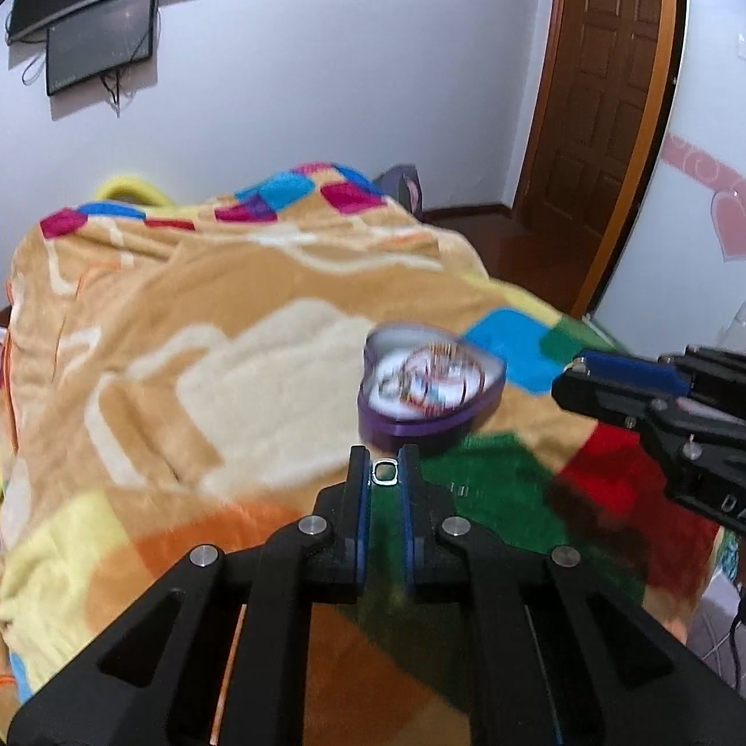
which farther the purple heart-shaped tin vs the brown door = the brown door
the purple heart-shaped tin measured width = 9.2 cm
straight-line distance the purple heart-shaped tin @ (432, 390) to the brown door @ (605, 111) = 193.8 cm
